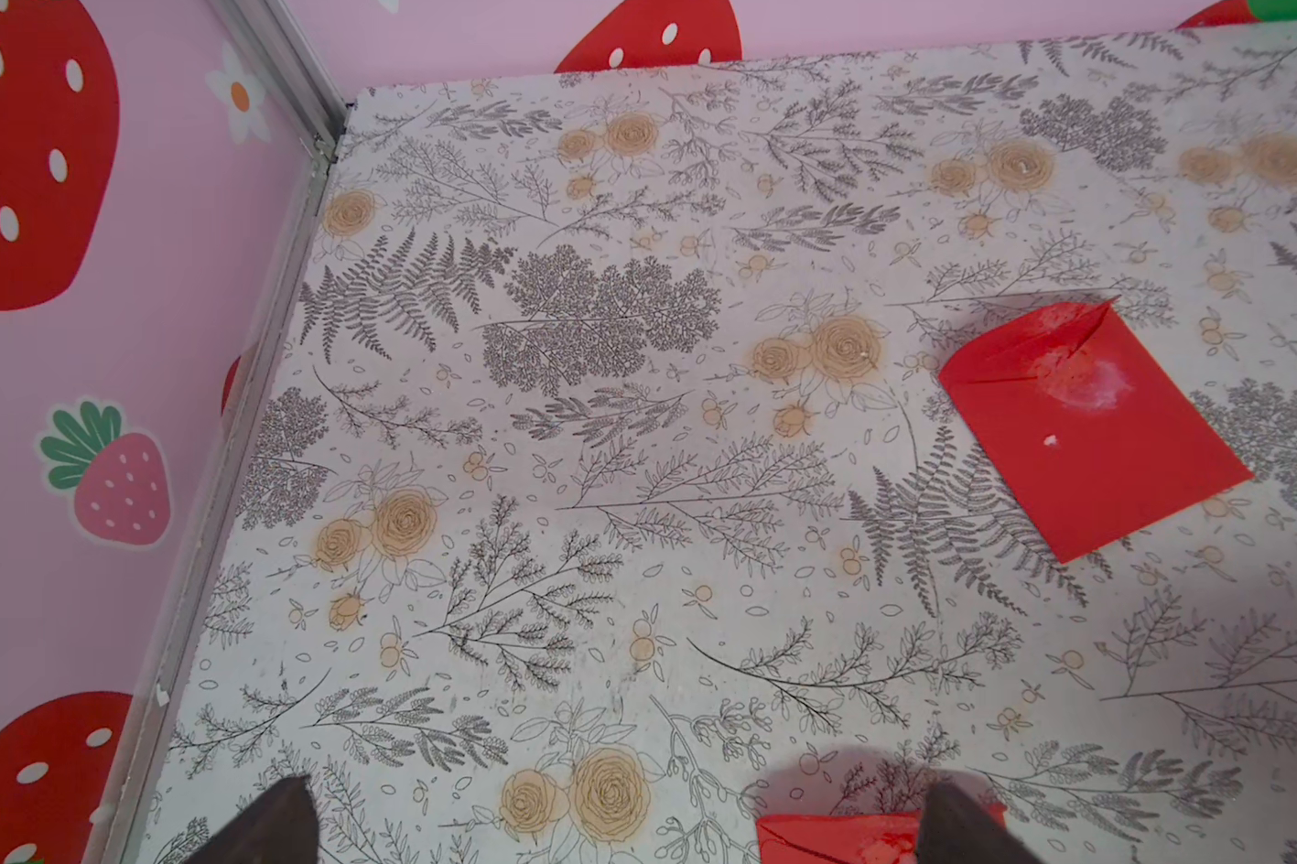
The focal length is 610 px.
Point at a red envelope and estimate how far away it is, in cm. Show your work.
Location: (1101, 444)
Edges: (1004, 479), (1165, 374)
Span in pixels = sqrt((1165 - 1004)**2 + (479 - 374)**2) = 192 px
Actual span ~ 10.2 cm
Depth = focal length * actual span / span in pixels = 610 * 10.2 / 192 = 32.4 cm
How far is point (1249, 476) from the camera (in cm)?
30.0
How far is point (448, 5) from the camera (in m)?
0.444
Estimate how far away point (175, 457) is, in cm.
37.4
